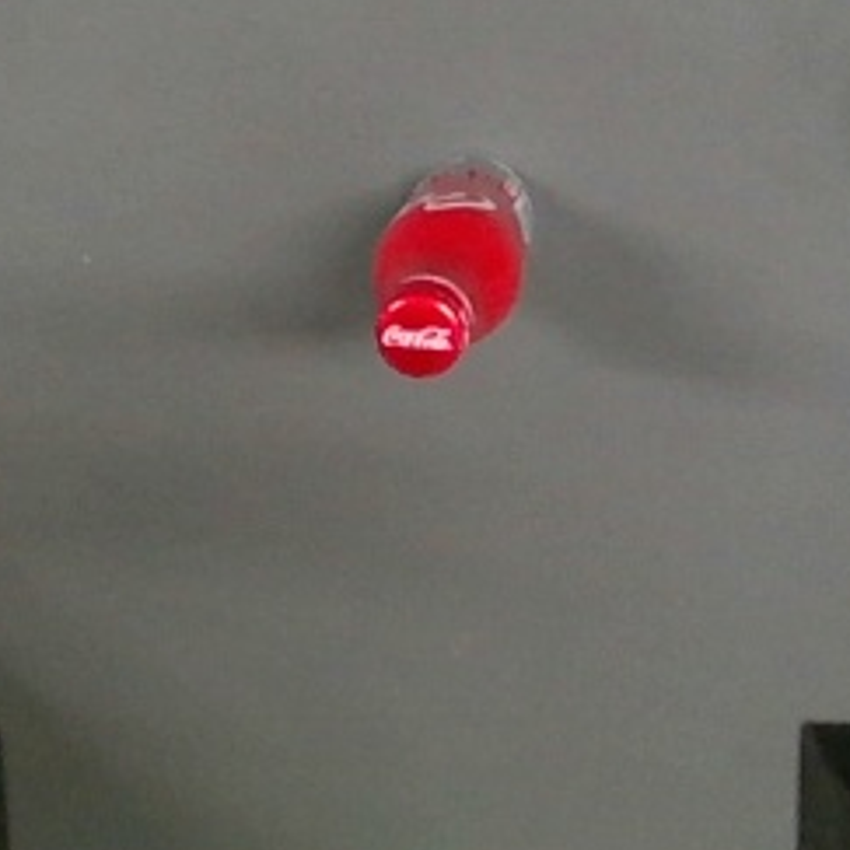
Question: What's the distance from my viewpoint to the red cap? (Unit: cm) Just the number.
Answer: 40

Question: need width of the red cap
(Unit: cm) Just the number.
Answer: 3

